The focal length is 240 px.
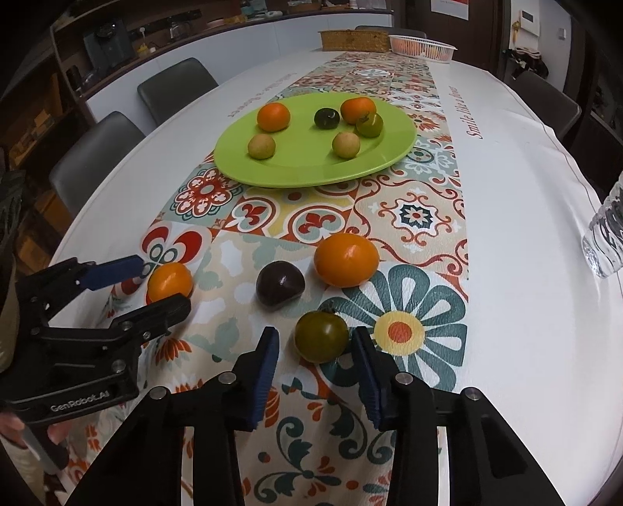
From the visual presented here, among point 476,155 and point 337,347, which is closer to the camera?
point 337,347

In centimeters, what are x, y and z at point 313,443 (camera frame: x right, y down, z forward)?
(-0.1, 9.2, 10.1)

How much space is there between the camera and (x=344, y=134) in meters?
0.189

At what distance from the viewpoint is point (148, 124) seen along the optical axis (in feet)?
2.279

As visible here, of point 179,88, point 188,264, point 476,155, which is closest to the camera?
point 188,264

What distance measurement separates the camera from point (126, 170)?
1.027 feet

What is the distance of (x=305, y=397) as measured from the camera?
0.378 ft

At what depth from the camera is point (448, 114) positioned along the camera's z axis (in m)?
0.263

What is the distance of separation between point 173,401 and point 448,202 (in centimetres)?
21.8

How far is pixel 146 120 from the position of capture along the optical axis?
26.60 inches

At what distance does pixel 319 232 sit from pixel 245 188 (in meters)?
0.092

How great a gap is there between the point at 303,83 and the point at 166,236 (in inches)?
16.23

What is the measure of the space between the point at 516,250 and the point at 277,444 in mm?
215

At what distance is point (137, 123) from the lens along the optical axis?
0.646 meters

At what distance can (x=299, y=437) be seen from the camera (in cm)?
10.4

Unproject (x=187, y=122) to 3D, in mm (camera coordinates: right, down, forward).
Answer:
(-259, -295, 368)

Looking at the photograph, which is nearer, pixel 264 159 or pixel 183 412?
pixel 183 412
